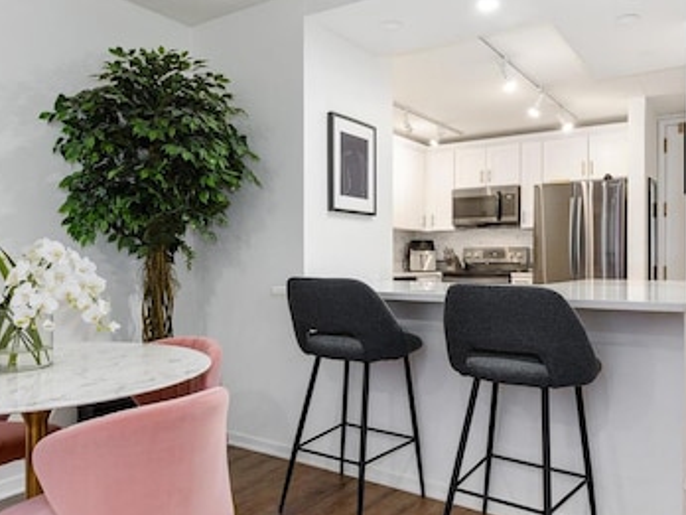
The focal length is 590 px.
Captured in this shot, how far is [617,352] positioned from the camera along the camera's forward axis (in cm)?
214

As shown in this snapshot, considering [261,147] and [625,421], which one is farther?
[261,147]

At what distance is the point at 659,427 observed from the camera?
2.05m

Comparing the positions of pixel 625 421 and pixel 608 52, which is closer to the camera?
pixel 625 421

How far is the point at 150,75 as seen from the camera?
2849 millimetres

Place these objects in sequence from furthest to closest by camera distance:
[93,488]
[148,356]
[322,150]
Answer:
[322,150] > [148,356] > [93,488]

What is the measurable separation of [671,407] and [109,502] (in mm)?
1819

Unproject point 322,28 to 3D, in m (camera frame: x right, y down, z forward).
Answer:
(-0.10, -1.20, 3.15)

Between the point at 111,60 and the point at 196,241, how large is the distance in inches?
42.1

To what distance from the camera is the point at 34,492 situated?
6.18ft

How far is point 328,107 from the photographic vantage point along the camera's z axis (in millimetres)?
3187

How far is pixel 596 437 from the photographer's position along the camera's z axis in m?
2.18

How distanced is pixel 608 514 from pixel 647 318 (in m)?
0.75

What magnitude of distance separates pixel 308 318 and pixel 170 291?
911mm

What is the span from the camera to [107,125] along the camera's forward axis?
111 inches

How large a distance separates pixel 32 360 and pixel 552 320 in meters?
1.61

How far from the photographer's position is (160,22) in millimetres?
3518

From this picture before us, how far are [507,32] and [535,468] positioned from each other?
227 centimetres

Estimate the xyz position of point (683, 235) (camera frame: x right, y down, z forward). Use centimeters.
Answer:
(303, -19, 508)

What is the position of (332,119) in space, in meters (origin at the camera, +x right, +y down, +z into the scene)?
(-0.05, -0.73, 3.18)

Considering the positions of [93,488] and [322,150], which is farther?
[322,150]

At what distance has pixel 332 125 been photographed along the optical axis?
317 cm

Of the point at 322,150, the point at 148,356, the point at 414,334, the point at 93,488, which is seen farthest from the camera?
the point at 322,150
